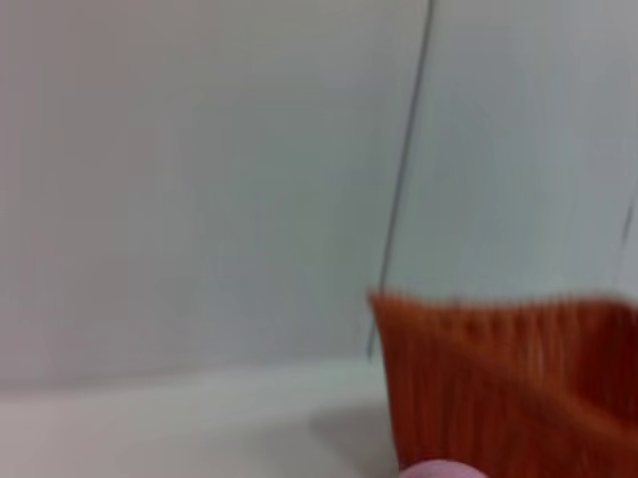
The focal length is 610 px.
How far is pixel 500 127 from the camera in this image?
572 millimetres

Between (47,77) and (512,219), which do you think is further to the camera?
(512,219)

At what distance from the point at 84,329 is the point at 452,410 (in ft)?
0.87

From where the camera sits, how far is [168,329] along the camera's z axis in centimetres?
47.9

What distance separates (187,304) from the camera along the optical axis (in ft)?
1.57

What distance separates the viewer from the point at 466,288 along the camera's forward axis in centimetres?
62.4

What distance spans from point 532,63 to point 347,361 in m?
0.33

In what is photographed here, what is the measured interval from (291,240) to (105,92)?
0.615 feet

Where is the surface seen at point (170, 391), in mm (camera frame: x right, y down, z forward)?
(-112, 119, 483)

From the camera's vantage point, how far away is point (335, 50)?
461 millimetres

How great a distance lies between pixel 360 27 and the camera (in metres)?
0.47

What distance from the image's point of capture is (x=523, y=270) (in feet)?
2.16

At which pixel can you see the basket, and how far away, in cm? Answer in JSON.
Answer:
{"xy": [508, 382], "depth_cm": 35.7}

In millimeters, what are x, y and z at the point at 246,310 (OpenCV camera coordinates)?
(-55, 58, 508)

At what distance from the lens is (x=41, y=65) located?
1.236ft

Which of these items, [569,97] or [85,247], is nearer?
[85,247]

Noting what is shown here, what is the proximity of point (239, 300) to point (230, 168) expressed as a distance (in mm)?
113
